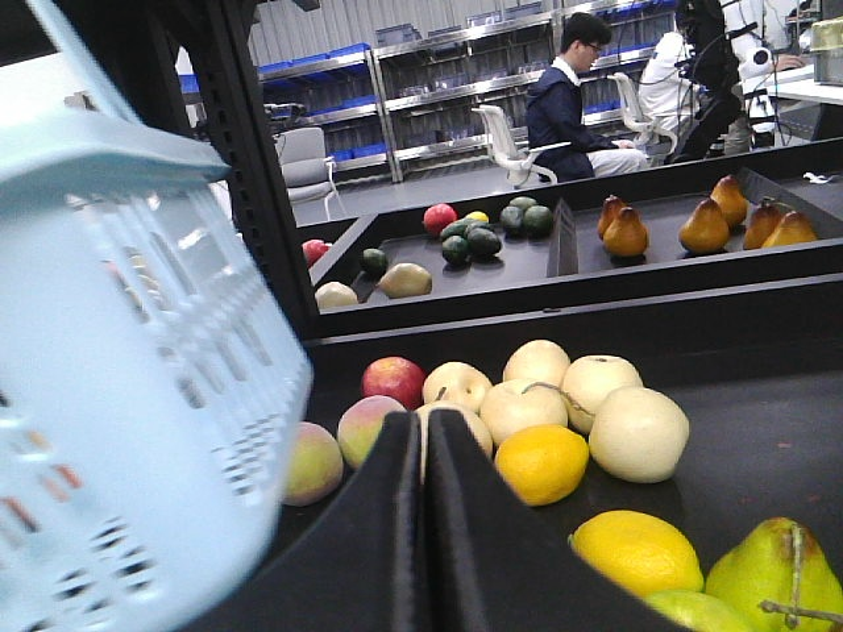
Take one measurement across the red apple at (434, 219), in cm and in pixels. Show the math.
Real span ≈ 7.9 cm
Endpoints: (425, 229), (449, 207)
Apparent span = √((449 - 425)² + (229 - 207)²) = 33 px
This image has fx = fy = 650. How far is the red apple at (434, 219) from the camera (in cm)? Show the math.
Depth = focal length × real span / apparent span = 650 × 7.9 / 33 = 155.6 cm
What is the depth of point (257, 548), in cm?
25.0
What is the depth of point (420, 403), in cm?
74.5
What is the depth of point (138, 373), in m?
0.22
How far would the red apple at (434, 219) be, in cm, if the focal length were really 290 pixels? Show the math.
Depth = focal length × real span / apparent span = 290 × 7.9 / 33 = 69.4 cm
